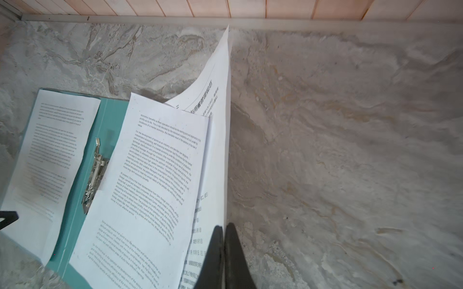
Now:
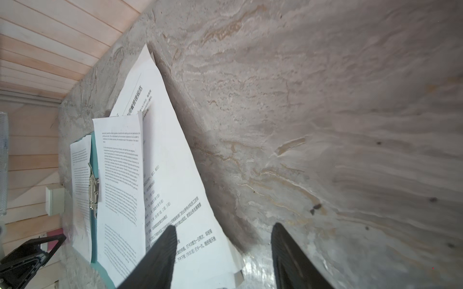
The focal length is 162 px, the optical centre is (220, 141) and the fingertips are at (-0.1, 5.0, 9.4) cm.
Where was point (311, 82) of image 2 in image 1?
[417, 195]
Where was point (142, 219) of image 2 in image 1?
[185, 242]
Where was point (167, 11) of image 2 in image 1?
[286, 51]
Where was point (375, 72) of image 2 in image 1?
out of view
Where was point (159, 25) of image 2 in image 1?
[271, 56]
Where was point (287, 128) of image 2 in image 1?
[389, 217]
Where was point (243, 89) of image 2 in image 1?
[358, 170]
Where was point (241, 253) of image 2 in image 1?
out of view
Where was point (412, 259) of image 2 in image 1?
out of view
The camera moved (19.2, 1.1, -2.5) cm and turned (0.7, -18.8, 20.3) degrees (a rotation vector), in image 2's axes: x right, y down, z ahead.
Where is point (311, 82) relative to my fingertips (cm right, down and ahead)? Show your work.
Match in image 1: (417, 195)
Lens distortion: small
Corrected for the turn = (417, 195) rotated by (-0.7, 18.8, -20.3) degrees = (670, 97)
Parallax in x = 670 - 311 = 359 px
Pixels from centre = 670 - 220 = 450 px
Depth = (focal length * move right - pixels from centre * move ahead) / parallax = (162 * 19.2 - 450 * (-2.5)) / 359 = (3110.4 - (-1125)) / 359 = 4235.4 / 359 = 11.8 cm
Right of the camera ~ 6.7 cm
Down from the camera ~ -4.0 cm
From the fingertips = (right, down, depth) - fingertips = (6.7, -4.0, 11.8) - (-0.1, 5.0, 9.4) = (6.8, -9.0, 2.4) cm
If I closed now, would that point be between the fingertips? no
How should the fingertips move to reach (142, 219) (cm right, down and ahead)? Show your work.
Match in image 1: (185, 242)
Lens distortion: small
Corrected for the turn = (185, 242) rotated by (-0.7, 18.8, -20.3) degrees = (276, 243)
Parallax in x = 276 - 142 = 134 px
Pixels from centre = 276 - 220 = 56 px
Depth = (focal length * move right - pixels from centre * move ahead) / parallax = (162 * 19.2 - 56 * (-2.5)) / 134 = (3110.4 - (-140)) / 134 = 3250.4 / 134 = 24.3 cm
Right of the camera ~ -11.6 cm
Down from the camera ~ 10.9 cm
From the fingertips = (right, down, depth) - fingertips = (-11.6, 10.9, 24.3) - (-0.1, 5.0, 9.4) = (-11.5, 5.9, 14.9) cm
If I closed now, would that point be between the fingertips? no
